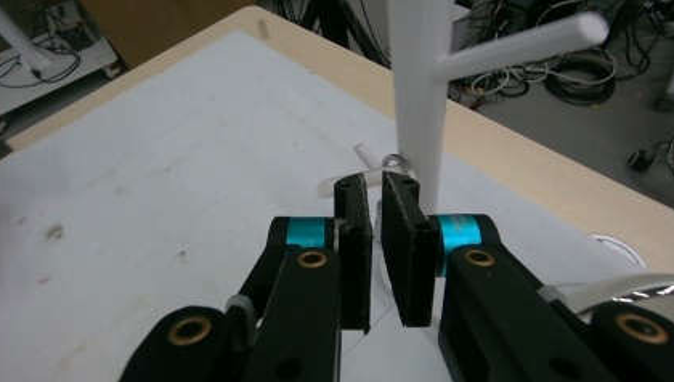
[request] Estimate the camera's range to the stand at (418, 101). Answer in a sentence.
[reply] From where the picture was taken, the stand at (418, 101) is about 5.0 inches away.
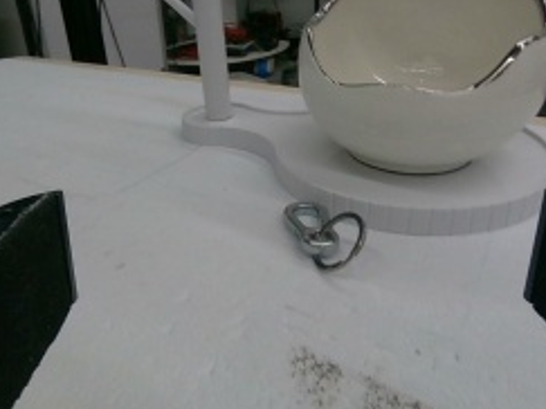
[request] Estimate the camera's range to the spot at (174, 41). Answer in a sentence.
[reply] From where the picture was taken, the spot at (174, 41) is about 91.4 inches away.
